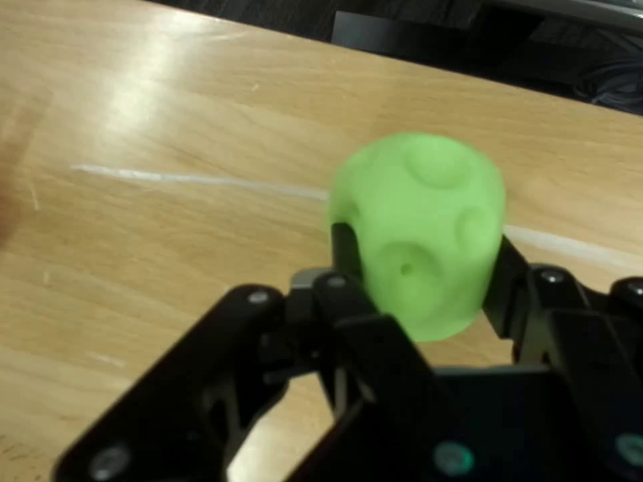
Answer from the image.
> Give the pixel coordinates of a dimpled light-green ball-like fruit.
(422,201)
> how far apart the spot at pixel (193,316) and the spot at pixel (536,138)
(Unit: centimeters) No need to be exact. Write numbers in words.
Seventeen centimetres.
